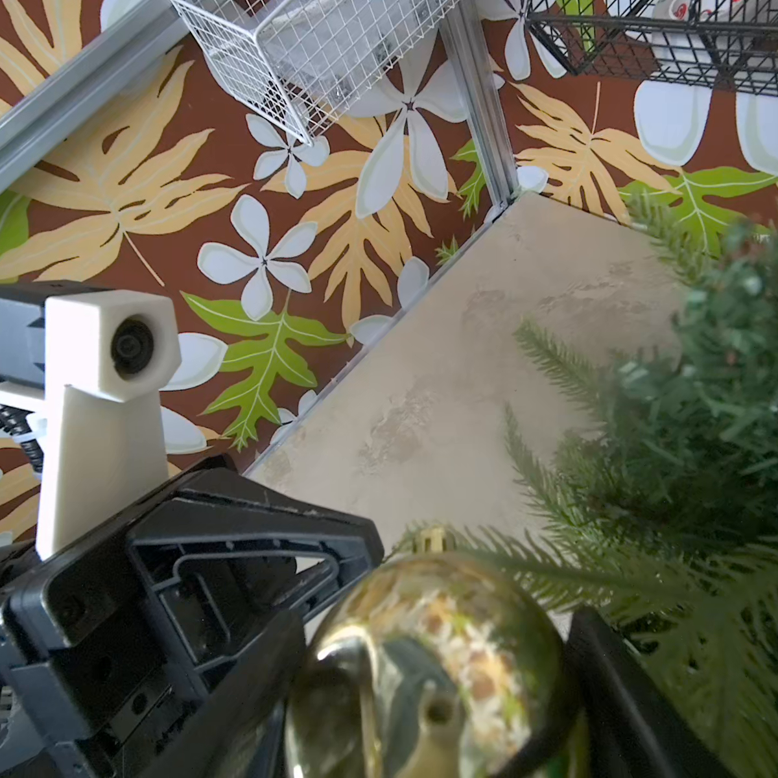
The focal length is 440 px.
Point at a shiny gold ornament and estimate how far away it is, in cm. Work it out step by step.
Location: (431, 671)
Edges: (305, 664), (561, 664)
Apparent span = 561 - 305 = 256 px
Real span ≈ 4.4 cm
Depth = focal length × real span / apparent span = 440 × 4.4 / 256 = 7.6 cm
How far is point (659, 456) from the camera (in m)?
0.12
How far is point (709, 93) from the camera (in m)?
0.41
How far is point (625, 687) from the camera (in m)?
0.06
